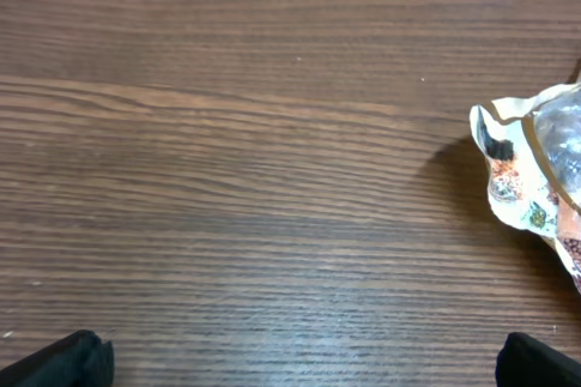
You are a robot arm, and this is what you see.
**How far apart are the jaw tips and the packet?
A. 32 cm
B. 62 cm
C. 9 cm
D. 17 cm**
D

